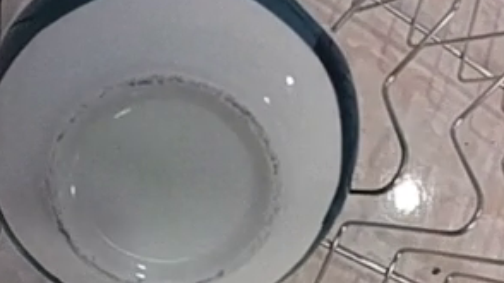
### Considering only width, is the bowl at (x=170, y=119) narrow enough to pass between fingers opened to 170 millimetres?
yes

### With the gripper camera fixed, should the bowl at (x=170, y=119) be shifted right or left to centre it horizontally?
right

